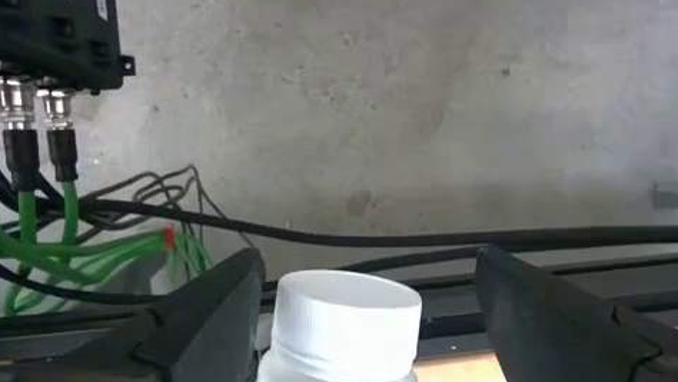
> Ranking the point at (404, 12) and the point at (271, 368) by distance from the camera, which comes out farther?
The point at (404, 12).
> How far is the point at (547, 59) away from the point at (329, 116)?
50.9cm.
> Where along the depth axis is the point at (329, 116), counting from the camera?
100.5cm.
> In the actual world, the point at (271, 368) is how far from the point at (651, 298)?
12.5cm.
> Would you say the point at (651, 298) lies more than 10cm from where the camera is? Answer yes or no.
Yes.
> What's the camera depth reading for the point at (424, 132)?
102.7cm.
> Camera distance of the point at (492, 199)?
104.8cm.
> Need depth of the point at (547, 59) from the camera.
104.6cm.
